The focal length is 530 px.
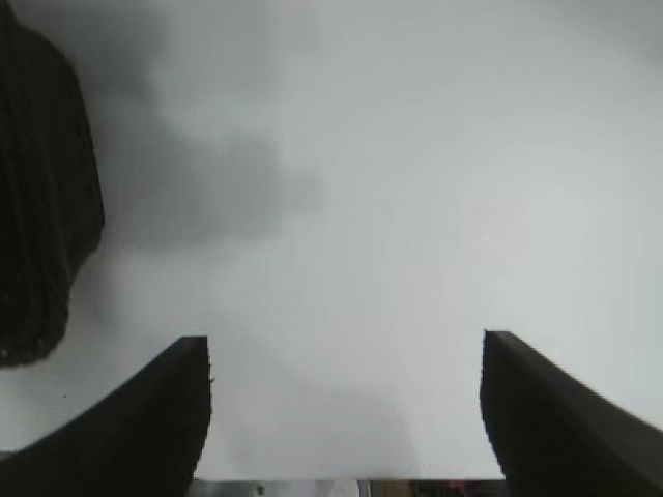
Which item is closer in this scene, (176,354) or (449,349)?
(176,354)

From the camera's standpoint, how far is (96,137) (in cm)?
30.0

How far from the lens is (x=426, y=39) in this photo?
11.25 inches

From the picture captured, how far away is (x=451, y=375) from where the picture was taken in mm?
329

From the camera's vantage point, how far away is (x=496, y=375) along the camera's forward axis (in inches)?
4.37

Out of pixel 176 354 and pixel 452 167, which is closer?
pixel 176 354

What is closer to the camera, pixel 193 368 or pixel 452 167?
pixel 193 368

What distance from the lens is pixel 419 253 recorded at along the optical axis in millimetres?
315

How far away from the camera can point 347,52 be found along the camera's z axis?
287 mm

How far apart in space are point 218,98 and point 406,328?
17.3 centimetres

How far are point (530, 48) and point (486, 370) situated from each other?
0.745ft

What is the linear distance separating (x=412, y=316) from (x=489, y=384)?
0.207 m

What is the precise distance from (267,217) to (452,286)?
4.60 inches

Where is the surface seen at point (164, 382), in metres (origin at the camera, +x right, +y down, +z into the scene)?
(-0.030, 0.026, 0.096)

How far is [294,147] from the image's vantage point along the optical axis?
300mm

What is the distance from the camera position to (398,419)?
33.5 cm

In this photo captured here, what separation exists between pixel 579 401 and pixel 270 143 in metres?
0.238

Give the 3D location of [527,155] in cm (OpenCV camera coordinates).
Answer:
(11.0, -4.6, 30.4)

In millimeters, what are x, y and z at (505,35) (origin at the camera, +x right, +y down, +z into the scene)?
(91, -107, 286)

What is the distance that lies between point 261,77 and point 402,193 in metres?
0.101

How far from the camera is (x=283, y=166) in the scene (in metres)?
0.303
